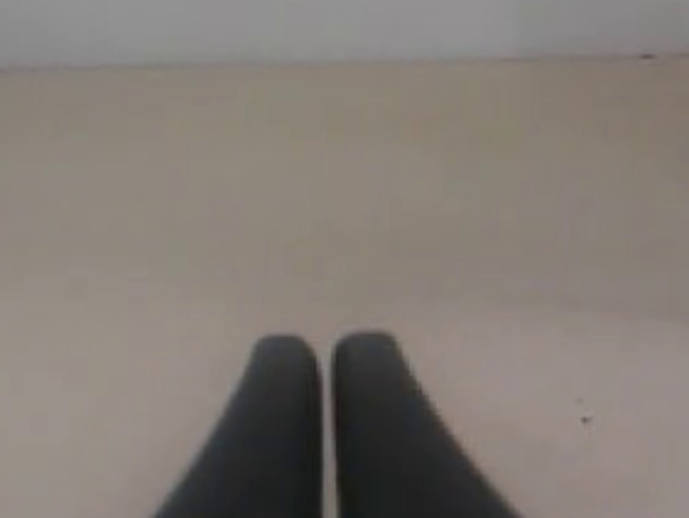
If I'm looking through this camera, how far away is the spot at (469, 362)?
0.449 m
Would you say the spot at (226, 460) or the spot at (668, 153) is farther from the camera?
the spot at (668, 153)
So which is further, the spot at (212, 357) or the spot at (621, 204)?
the spot at (621, 204)
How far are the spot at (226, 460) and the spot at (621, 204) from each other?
0.461 m
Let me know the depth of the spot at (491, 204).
0.542 m
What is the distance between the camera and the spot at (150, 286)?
0.508 m
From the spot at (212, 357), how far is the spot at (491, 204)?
0.153 m
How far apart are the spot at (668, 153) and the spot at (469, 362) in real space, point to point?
0.181 m
